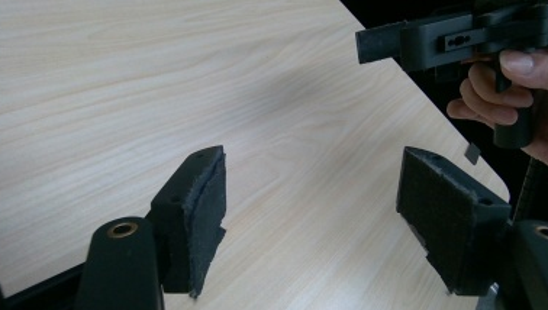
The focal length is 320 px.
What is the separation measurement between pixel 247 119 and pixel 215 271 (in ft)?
0.469

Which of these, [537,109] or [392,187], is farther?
[392,187]

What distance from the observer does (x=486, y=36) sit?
6.61 inches

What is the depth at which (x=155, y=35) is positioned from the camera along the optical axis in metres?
0.305

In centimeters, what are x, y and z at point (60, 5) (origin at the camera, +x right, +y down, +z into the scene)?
(-18.4, -13.0, 27.4)

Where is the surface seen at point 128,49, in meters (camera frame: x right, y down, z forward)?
(-0.130, -0.094, 0.282)

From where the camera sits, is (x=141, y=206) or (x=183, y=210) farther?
(x=141, y=206)

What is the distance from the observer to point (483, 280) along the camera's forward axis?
0.070 m

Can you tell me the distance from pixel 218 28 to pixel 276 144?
153 mm

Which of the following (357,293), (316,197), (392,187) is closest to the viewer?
(357,293)

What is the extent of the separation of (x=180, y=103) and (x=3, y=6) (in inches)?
5.89

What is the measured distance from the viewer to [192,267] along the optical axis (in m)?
0.073

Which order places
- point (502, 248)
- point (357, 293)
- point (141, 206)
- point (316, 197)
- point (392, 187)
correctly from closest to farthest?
point (502, 248)
point (141, 206)
point (357, 293)
point (316, 197)
point (392, 187)

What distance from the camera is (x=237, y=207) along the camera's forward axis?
0.832 ft

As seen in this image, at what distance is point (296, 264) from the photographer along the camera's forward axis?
252 mm

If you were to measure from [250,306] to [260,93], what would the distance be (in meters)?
0.201

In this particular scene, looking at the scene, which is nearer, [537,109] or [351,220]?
[537,109]

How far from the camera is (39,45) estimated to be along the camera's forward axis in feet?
0.814

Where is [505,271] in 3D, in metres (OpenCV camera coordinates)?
(0.049, 0.025, 0.064)

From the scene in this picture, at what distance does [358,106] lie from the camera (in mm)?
397

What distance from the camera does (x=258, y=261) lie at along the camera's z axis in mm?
240

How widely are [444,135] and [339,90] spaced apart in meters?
0.190

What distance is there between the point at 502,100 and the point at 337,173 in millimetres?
156
